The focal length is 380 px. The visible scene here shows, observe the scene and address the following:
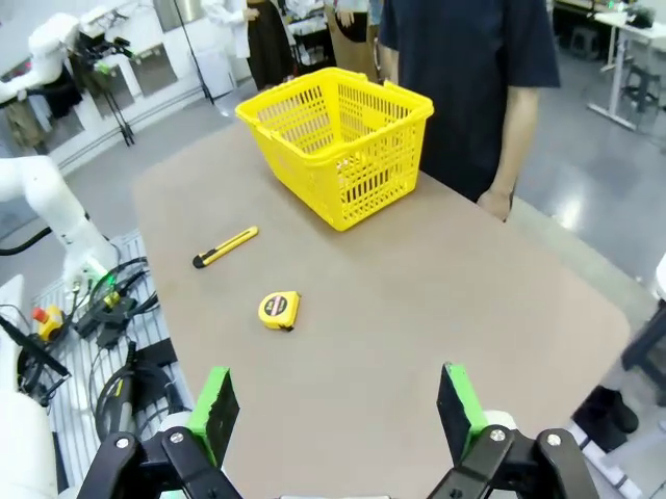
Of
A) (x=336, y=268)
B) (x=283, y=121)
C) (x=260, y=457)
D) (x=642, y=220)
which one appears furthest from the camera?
(x=642, y=220)

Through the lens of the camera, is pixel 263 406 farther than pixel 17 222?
No

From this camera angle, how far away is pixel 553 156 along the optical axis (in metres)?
2.203

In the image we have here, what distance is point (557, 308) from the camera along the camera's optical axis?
1.626 feet

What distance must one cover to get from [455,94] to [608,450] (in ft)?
4.158

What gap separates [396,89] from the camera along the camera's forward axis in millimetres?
646

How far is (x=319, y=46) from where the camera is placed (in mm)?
2934

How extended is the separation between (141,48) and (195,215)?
3603 mm

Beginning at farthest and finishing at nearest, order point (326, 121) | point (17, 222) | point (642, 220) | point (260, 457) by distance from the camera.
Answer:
point (17, 222), point (642, 220), point (326, 121), point (260, 457)

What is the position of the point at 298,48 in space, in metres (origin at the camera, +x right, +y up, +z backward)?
(-0.300, 1.780, -2.849)

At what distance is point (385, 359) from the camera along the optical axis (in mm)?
505

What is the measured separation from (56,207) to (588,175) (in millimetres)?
2698

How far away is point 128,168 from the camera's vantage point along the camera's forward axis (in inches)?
122.32

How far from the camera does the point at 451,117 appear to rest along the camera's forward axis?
73.0 cm

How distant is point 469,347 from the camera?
1.603 ft

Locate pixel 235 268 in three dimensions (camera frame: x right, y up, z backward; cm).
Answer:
(-18.1, -1.9, -68.3)

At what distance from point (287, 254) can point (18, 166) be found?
0.712 meters

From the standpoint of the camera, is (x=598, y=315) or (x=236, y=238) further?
(x=236, y=238)

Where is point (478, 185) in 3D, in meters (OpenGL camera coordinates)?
(0.328, 0.166, -0.805)

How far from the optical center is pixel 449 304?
544 mm

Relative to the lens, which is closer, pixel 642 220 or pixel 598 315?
pixel 598 315

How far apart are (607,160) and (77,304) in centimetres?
300.0

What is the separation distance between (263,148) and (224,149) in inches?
12.67
